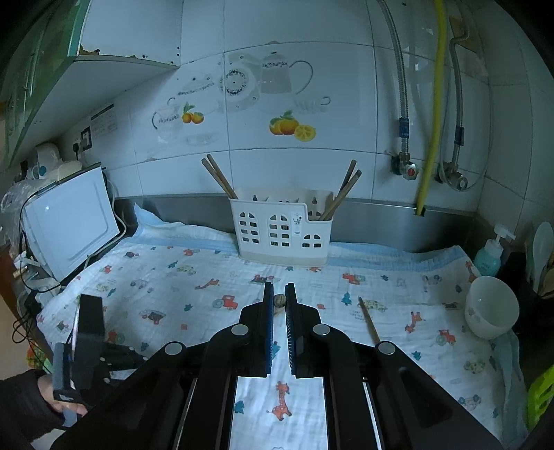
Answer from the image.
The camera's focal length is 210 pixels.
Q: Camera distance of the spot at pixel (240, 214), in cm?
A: It's roughly 40.2 cm from the lens.
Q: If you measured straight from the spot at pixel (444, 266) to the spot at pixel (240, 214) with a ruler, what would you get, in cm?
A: roughly 44.8 cm
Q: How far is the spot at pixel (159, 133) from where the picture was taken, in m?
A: Roughly 0.469 m.
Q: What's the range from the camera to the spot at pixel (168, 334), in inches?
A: Around 11.3 in.
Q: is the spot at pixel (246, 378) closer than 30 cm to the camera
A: Yes
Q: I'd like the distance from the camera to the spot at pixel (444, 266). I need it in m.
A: Estimated at 0.351 m.
